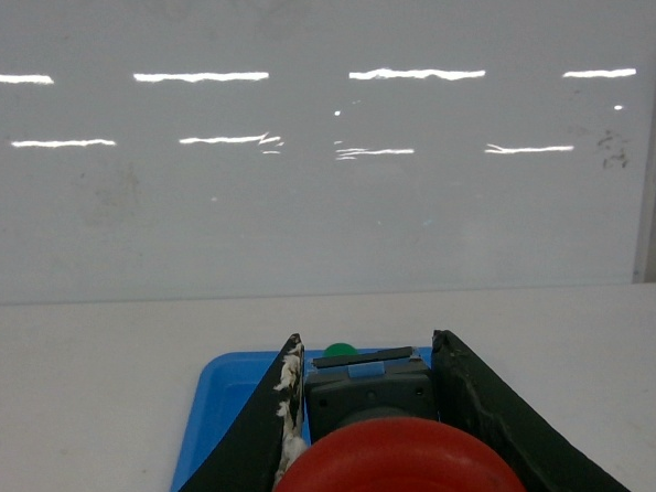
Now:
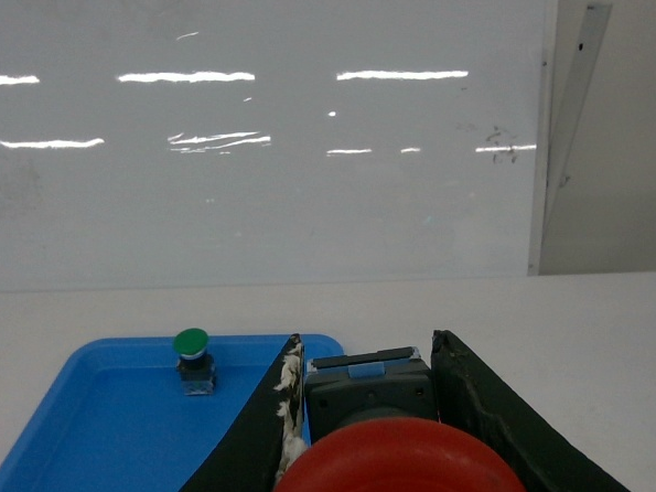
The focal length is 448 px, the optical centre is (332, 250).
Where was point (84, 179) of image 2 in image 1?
[184, 183]
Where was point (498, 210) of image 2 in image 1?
[605, 216]
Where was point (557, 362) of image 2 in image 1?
out of view
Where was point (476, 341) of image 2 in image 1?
[604, 353]
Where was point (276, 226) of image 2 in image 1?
[379, 233]
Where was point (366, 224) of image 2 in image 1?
[471, 230]
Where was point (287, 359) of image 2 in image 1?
on the gripper
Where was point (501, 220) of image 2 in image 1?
[607, 226]
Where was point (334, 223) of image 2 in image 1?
[439, 229]
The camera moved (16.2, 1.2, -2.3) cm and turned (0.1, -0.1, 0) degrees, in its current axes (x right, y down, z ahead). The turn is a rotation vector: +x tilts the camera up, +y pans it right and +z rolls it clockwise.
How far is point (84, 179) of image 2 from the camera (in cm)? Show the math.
Same point in image 1: (184, 183)
Lens distortion: small
Without the rotation = (184, 183) rotated by (-0.1, 0.1, 0) degrees = (185, 184)
Shift in x = 185 - 84 = 101 px
Pixels from centre = 185 - 332 = -147 px
Depth = (focal length × move right - pixels from centre × move ahead) / shift = (448 × 16.2 - (-147) × (-2.3)) / 101 = (7257.6 - 338.1) / 101 = 6919.5 / 101 = 68.5 cm
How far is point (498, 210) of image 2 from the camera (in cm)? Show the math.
Same point in image 1: (605, 216)
Lens distortion: small
Without the rotation = (605, 216) rotated by (-0.1, 0.1, 0) degrees = (606, 217)
Shift in x = 606 - 498 = 108 px
Pixels from centre = 606 - 332 = 274 px
Depth = (focal length × move right - pixels from centre × move ahead) / shift = (448 × 16.2 - 274 × (-2.3)) / 108 = (7257.6 - (-630.2)) / 108 = 7887.8 / 108 = 73.0 cm
